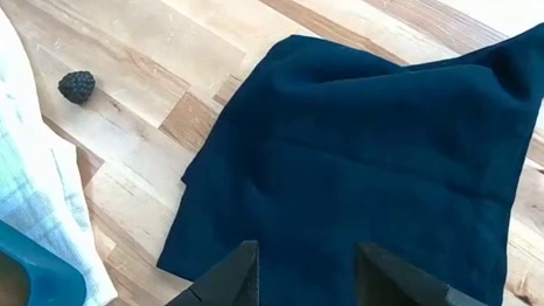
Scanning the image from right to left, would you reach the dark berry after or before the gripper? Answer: after
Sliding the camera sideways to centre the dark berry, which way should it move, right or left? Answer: left
